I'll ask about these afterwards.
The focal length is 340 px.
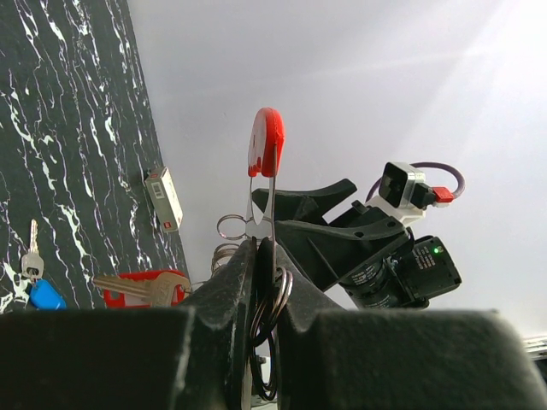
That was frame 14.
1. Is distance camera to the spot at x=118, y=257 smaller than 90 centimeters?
yes
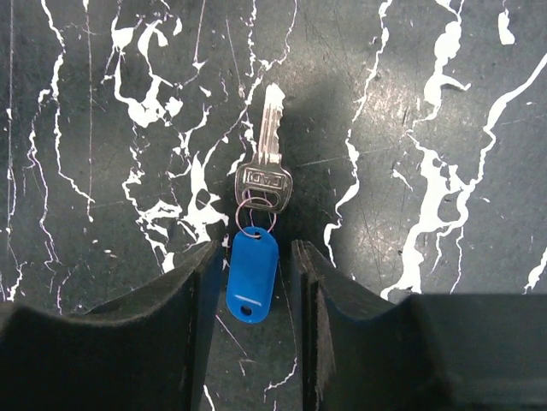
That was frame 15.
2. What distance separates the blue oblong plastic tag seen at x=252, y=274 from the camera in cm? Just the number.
15.3
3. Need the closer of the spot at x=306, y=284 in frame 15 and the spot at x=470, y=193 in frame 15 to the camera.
spot at x=306, y=284 in frame 15
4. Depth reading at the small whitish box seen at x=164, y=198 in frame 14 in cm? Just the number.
62.3
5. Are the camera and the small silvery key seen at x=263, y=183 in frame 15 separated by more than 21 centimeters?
no
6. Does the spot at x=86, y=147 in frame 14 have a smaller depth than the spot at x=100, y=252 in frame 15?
no
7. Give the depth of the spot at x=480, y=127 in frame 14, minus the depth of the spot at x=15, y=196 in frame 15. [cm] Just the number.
61.2
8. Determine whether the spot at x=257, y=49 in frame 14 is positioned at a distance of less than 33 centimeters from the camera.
no
